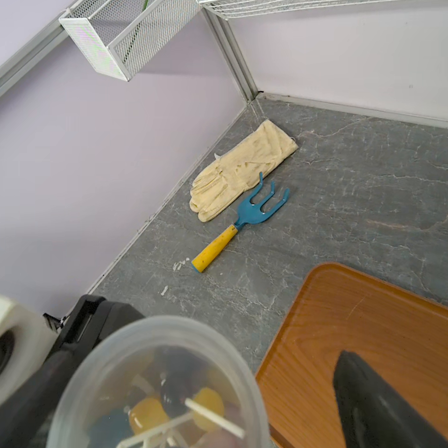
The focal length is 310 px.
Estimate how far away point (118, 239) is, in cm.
73.9
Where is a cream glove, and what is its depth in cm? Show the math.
Position in the image: (229, 177)
Edges: (190, 206), (285, 133)
Size in pixels = √((285 − 190)² + (206 − 133)²) = 120 px
Physical size ≈ 24.3 cm
Distance from the camera = focal length × physical size ÷ size in pixels = 310 × 24.3 ÷ 120 = 62.8 cm
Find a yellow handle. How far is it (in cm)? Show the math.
Position in the image: (222, 240)
Edges: (195, 268), (235, 227)
Size in pixels = √((235 − 195)² + (268 − 227)²) = 57 px
Physical size ≈ 10.1 cm
Distance from the camera = focal length × physical size ÷ size in pixels = 310 × 10.1 ÷ 57 = 54.9 cm
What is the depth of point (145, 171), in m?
0.733
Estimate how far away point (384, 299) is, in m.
0.397
